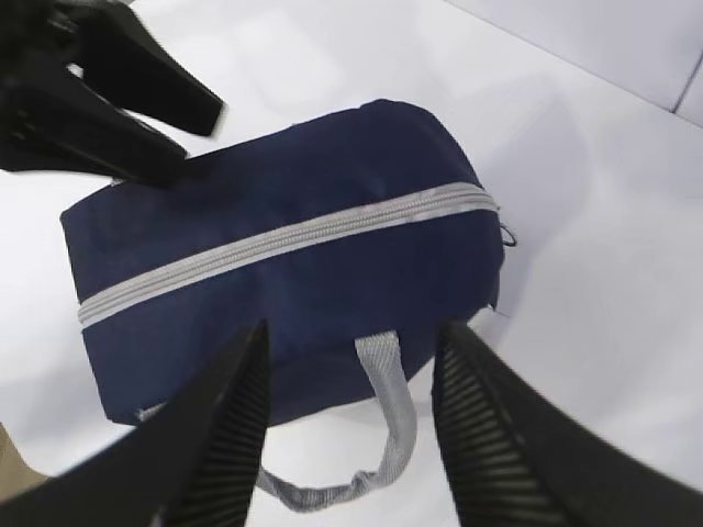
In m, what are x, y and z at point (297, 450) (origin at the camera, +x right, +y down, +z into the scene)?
(-0.045, 0.162, 0.424)

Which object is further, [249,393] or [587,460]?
[249,393]

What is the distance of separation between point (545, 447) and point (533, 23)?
52.7cm

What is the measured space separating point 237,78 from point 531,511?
0.614m

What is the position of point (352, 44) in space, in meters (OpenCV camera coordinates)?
(-0.002, -0.221, 0.599)

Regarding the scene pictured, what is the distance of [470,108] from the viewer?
0.528 meters

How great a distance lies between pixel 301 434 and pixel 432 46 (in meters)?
0.407

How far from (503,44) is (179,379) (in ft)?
1.608

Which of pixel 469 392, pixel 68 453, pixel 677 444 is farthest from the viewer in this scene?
pixel 68 453

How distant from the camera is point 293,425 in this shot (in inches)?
16.97

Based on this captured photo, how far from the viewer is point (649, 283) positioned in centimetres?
41.8

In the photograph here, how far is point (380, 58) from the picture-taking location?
1.907 feet

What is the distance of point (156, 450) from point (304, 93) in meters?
0.546

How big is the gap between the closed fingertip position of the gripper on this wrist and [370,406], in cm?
32.1

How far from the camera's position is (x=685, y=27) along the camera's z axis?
402 mm

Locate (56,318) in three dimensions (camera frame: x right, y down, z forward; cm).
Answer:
(-28.9, 7.3, 52.8)

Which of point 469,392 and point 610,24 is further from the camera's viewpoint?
point 610,24

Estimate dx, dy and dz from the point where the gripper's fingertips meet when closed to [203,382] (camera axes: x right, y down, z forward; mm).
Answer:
(-24, -2, -31)

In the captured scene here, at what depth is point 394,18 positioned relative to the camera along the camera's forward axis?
0.603 metres

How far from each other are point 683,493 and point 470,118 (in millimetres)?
491

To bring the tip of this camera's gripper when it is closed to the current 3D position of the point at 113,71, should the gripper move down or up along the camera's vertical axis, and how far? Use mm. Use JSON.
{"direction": "up", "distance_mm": 102}

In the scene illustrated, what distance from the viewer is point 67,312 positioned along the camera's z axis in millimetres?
528

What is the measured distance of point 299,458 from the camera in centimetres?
42.1

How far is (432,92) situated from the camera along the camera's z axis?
1.792ft

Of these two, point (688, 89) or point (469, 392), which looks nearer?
point (469, 392)

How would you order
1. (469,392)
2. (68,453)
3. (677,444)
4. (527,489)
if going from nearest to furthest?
(527,489) < (469,392) < (677,444) < (68,453)

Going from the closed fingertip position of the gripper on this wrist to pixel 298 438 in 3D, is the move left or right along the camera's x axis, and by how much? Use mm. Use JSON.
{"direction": "left", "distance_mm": 43}
